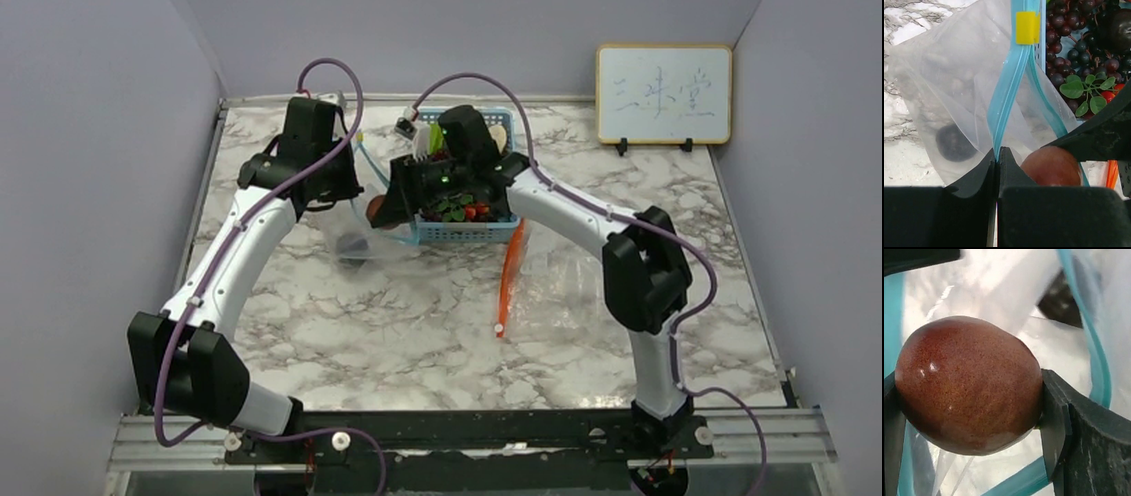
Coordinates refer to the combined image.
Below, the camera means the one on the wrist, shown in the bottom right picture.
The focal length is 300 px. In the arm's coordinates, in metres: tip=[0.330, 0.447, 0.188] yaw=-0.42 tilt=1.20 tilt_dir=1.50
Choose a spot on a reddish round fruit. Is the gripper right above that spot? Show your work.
Reddish round fruit: pixel (968, 377)
Going straight down, the gripper lands at: (1101, 381)
Error right in the image ≈ 0.028 m, after correcting for the viewing angle (in raw pixels, the point is left of the landing spot)
Error up in the image ≈ -0.005 m
Image right, in the arm's axes = (cos(yaw), sin(yaw)) = (cos(-0.42), sin(-0.42)) = (0.913, -0.408)
Image up, in the arm's axes = (-sin(yaw), cos(yaw)) = (0.408, 0.913)
Move = error right × image right + error up × image up = 0.028 × (0.913, -0.408) + (-0.005) × (0.408, 0.913) = (0.024, -0.016) m
New position = tip + move = (0.330, 0.447) + (0.024, -0.016) = (0.354, 0.431) m
Distance to move = √(0.024² + (-0.016)²) = 0.029 m
Lined up (within 0.02 m)? 0.029 ≥ 0.02, so no
